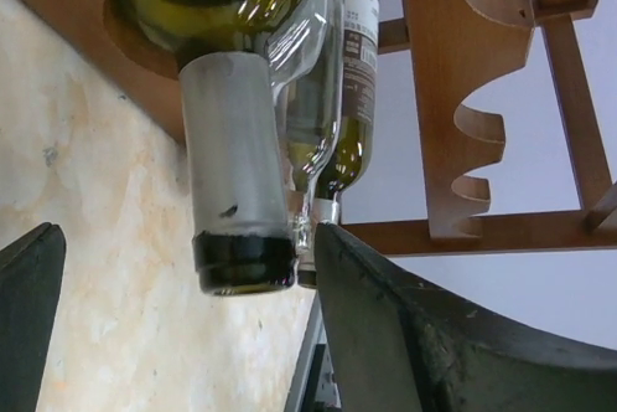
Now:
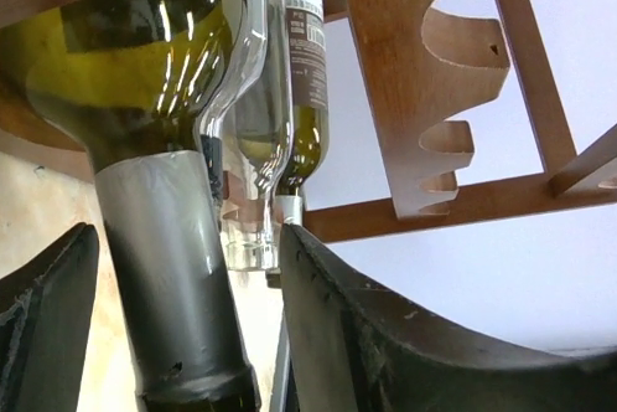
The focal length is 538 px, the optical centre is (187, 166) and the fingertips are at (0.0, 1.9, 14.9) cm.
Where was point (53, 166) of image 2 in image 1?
[134, 99]
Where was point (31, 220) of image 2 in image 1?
[111, 134]
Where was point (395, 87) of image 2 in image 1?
[435, 35]
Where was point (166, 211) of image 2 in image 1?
[237, 95]
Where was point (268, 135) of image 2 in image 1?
[314, 129]
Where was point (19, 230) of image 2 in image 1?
[101, 137]
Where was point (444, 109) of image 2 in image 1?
[475, 69]
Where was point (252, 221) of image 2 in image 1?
[291, 210]
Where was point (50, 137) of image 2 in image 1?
[142, 51]
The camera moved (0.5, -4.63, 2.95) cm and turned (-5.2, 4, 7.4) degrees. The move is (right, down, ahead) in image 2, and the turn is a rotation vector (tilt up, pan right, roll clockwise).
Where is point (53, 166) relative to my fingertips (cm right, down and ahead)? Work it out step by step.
In image 1: (134, 99)
Lens distortion: small
With the camera's turn undone = (134, 99) rotated by (5.2, -4, -7.4) degrees = (83, 58)
Shift in y = 58 - 166 = -108 px
Pixels from centre = 58 - 166 = -108 px
Depth = (focal length * move down - pixels from centre * move ahead) / shift = (538 * (-4.63) - (-108) * 2.95) / (-108) = (-2490.94 - (-318.6)) / (-108) = -2172.34 / (-108) = 20.1 cm
Right of the camera = (x - centre x) * depth / focal length = (53 - 187) * 20.1 / 538 = -5.0 cm
Down from the camera = (y - centre y) * depth / focal length = (166 - 166) * 20.1 / 538 = 0.0 cm
Offset = (right, down, depth) - fingertips = (-5.0, 0.0, 20.1) - (0.0, 1.9, 14.9) = (-5.0, -1.9, 5.2) cm
Would closing now pinch that exact spot? no
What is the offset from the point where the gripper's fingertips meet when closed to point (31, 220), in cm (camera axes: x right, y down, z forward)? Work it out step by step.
In image 1: (111, 134)
Lens distortion: small
With the camera's turn undone = (111, 134) rotated by (5.2, -4, -7.4) degrees = (65, 97)
Shift in y = 97 - 220 = -123 px
Pixels from centre = 97 - 166 = -69 px
Depth = (focal length * move down - pixels from centre * move ahead) / shift = (538 * (-4.63) - (-69) * 2.95) / (-123) = (-2490.94 - (-203.55)) / (-123) = -2287.39 / (-123) = 18.6 cm
Right of the camera = (x - centre x) * depth / focal length = (31 - 187) * 18.6 / 538 = -5.4 cm
Down from the camera = (y - centre y) * depth / focal length = (220 - 166) * 18.6 / 538 = 1.9 cm
Offset = (right, down, depth) - fingertips = (-5.4, 1.9, 18.6) - (0.0, 1.9, 14.9) = (-5.4, 0.0, 3.7) cm
Would closing now pinch that exact spot? no
